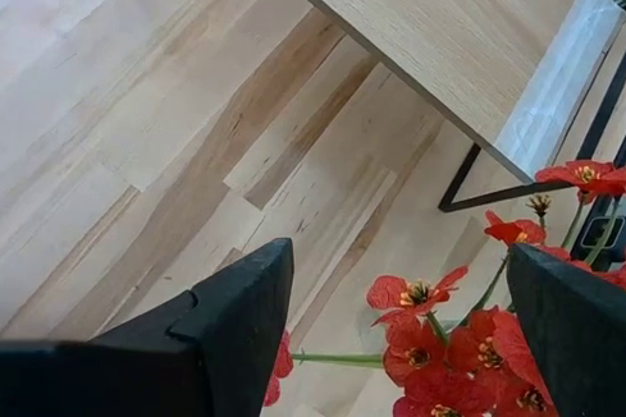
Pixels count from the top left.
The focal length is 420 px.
<question>How much do the fingers need to go left or right to get in line with the red heads at (469, 351) in centimetres? Roughly is fine. Just the number. Count right as positive.</question>
<answer>3</answer>
<question>Would the gripper still be short of the red heads at (469, 351) after advancing 1 centimeter in the direction it points?</question>
<answer>yes</answer>
